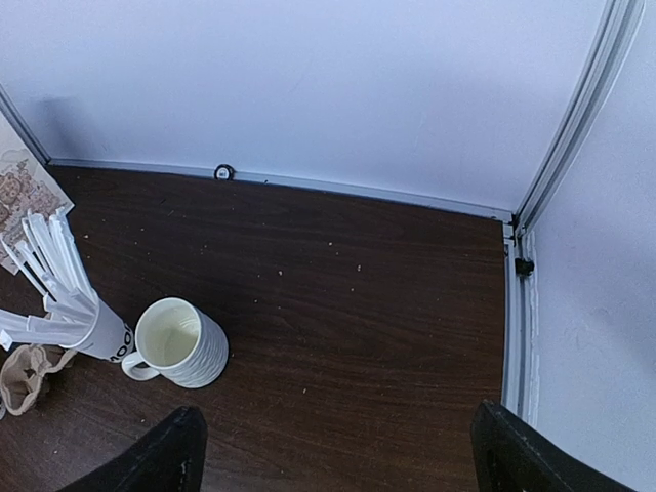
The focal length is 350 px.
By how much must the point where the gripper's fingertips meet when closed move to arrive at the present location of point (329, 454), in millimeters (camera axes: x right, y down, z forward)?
(-6, 193, 266)

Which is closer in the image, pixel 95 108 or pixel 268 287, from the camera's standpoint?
pixel 268 287

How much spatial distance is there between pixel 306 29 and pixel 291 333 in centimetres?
39.6

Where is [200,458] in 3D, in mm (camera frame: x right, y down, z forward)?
(-43, 69, 91)

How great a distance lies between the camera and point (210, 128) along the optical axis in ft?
1.830

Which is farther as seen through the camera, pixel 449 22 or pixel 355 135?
pixel 355 135

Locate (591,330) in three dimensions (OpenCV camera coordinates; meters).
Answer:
(0.287, 0.096, 0.304)

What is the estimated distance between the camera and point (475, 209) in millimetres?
551

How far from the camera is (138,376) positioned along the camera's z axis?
38.1cm

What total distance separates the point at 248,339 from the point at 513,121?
1.533 feet

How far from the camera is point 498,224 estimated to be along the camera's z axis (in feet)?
1.726

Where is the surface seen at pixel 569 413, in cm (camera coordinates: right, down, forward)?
(26.9, 19.3, 30.0)

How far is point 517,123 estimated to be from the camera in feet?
1.365

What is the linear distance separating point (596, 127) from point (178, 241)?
64.0cm

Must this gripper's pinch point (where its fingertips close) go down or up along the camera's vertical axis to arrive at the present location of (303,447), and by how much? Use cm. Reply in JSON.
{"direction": "down", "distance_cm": 18.7}

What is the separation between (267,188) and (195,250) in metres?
0.165

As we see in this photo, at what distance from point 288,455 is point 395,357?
181 mm

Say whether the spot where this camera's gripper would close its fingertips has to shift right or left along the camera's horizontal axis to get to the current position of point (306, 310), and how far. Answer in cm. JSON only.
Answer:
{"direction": "left", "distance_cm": 3.7}

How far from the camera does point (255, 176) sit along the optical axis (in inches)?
24.48

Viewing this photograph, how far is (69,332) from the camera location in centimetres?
32.1

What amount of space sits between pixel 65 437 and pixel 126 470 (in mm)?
524

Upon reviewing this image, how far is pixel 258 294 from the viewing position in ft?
1.576

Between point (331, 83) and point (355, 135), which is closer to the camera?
point (331, 83)

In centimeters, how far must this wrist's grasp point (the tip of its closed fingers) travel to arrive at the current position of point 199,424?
4.4

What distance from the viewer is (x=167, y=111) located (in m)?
0.540

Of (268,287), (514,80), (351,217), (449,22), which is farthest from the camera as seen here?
(351,217)

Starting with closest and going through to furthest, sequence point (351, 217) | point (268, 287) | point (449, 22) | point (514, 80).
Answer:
point (449, 22) < point (514, 80) < point (268, 287) < point (351, 217)
